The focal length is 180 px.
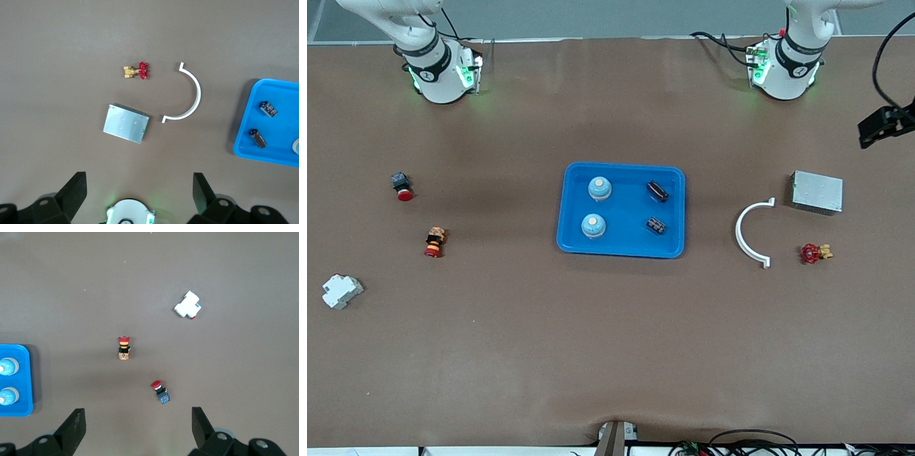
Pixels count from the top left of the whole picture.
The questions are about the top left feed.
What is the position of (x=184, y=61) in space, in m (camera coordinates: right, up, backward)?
(0.102, 0.159, -0.551)

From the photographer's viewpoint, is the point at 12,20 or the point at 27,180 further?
the point at 27,180

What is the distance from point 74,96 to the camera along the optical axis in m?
0.609

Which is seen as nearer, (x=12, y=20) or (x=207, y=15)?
(x=207, y=15)

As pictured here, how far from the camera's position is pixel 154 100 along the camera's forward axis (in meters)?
0.592

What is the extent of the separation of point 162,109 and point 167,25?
0.255 metres

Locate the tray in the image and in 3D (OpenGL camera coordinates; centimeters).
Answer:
[275, 140], at (41.6, -8.8, -59.8)

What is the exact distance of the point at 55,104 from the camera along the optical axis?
0.622 m

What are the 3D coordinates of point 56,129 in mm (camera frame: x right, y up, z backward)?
(-337, -54, -647)

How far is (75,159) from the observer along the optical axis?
0.678m

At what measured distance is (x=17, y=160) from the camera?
0.698 metres

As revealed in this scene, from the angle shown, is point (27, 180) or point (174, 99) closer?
point (174, 99)

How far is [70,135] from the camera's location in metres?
0.651

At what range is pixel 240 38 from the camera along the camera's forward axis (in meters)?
0.522

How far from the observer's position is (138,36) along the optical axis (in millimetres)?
541

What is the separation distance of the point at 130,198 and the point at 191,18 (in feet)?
2.189

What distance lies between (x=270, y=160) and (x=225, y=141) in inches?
5.96

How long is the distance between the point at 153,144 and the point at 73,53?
39.8cm
